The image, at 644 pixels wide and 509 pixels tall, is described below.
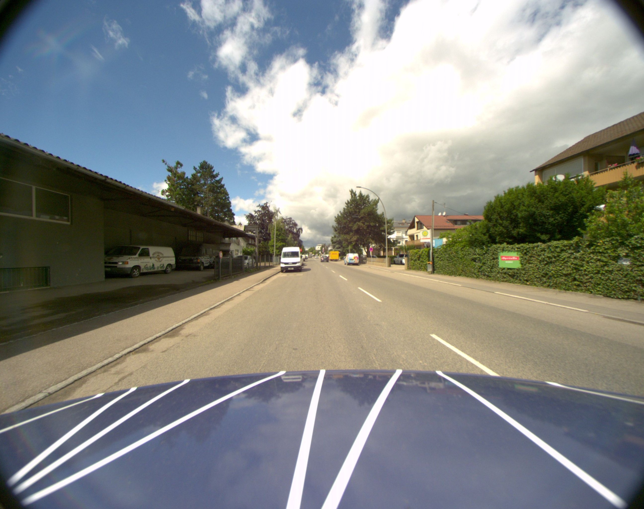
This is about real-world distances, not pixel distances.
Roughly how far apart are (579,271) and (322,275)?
1402 cm

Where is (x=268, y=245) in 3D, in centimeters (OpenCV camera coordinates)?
(-1273, -256, 5257)

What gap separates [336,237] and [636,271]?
7019cm

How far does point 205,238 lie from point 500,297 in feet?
86.9

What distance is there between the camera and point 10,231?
7.87 meters

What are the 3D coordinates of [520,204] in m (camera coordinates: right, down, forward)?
(8.73, -2.32, 10.03)

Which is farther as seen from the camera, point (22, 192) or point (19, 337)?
point (22, 192)

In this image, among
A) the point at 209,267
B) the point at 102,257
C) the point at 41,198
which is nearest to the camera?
the point at 41,198

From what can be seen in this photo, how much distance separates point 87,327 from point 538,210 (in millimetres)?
15390

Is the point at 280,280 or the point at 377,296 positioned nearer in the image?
the point at 377,296

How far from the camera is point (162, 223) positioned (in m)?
18.2

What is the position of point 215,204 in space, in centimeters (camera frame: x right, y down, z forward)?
(-2401, -1165, 5016)

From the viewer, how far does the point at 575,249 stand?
321 inches

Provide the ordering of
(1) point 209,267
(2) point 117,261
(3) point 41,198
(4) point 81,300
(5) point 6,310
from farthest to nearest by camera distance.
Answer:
1. (1) point 209,267
2. (2) point 117,261
3. (3) point 41,198
4. (4) point 81,300
5. (5) point 6,310

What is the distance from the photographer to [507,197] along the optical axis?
10.9 metres

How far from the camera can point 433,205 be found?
71.4ft

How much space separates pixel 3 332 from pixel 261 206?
2460 inches

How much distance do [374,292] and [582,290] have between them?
7116 mm

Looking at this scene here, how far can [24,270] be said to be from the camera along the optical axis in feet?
27.1

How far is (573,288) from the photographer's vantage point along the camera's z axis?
8162mm

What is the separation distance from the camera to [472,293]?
9604 mm

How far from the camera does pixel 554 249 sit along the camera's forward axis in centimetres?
878

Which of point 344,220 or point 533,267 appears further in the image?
point 344,220
